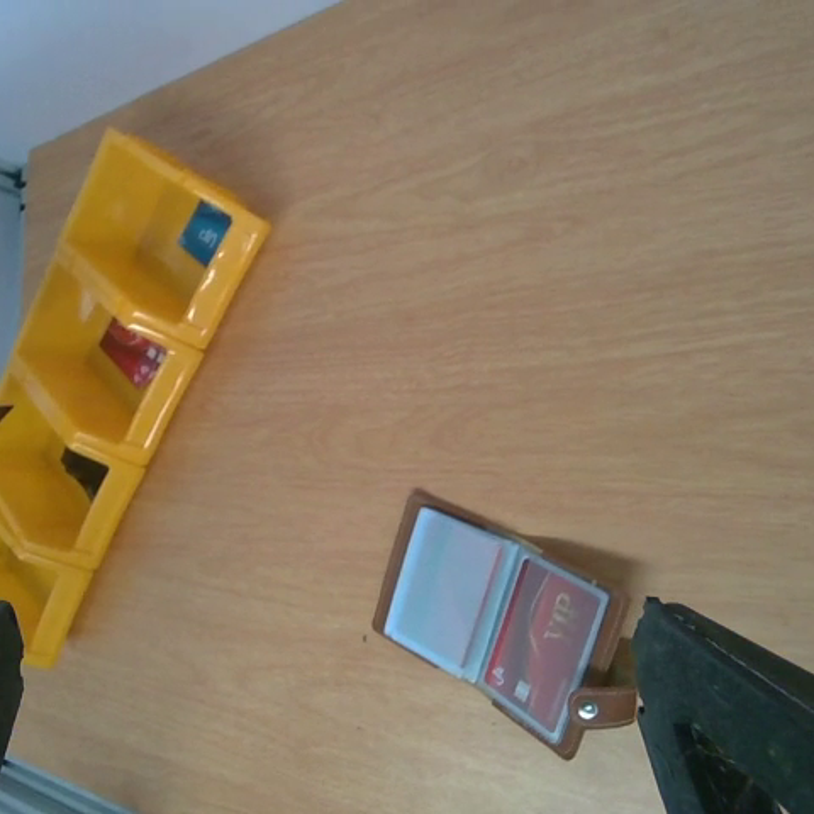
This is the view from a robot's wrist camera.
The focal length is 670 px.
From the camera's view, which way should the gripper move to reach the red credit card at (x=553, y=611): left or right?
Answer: right
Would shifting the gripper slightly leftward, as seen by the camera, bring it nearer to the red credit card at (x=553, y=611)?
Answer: no
